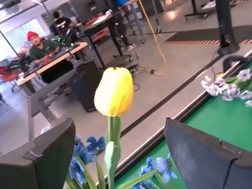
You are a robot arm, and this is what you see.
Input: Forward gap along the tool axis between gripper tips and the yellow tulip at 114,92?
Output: About 35 millimeters
